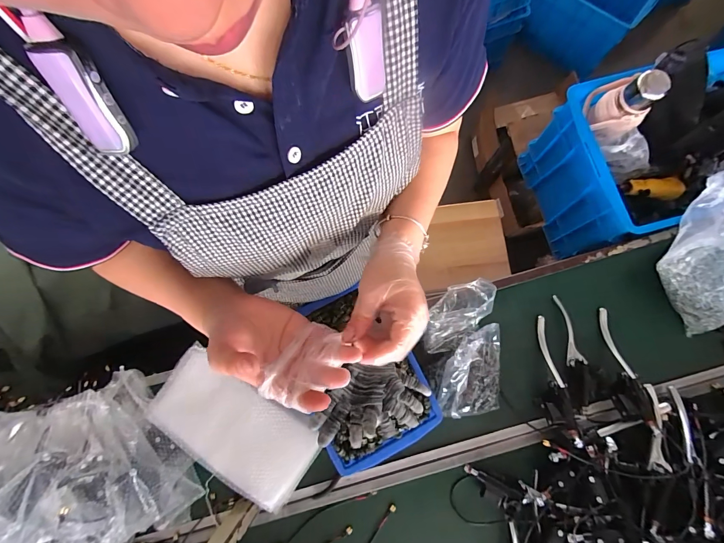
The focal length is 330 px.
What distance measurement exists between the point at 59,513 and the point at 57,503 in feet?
0.055

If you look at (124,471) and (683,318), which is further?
(683,318)

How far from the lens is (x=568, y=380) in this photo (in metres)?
0.644

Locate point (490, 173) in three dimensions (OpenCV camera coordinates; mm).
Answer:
(534, -407, 1347)

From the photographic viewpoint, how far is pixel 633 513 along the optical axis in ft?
1.758

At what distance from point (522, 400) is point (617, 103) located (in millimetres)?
677

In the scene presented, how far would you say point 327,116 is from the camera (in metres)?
0.240

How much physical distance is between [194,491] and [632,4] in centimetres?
236.1

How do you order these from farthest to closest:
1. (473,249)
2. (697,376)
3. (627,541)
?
(473,249)
(697,376)
(627,541)

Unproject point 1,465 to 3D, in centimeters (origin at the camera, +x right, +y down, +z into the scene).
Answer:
(-61.3, 33.0, 55.3)

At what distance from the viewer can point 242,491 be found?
1.919ft

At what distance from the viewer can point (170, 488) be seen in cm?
59.9

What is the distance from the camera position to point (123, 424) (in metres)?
0.607

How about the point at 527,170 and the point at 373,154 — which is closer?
the point at 373,154

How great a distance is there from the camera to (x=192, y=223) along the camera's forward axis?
0.250 m

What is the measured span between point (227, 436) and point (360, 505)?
285mm

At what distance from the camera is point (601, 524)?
1.851 feet

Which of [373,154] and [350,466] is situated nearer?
[373,154]

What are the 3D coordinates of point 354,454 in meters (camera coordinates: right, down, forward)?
(-0.013, 0.322, 0.573)

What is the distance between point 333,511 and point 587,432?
1.621ft

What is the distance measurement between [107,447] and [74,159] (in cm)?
62.6

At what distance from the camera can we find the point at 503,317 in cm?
73.7

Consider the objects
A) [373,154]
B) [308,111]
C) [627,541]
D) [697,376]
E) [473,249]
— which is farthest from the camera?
[473,249]
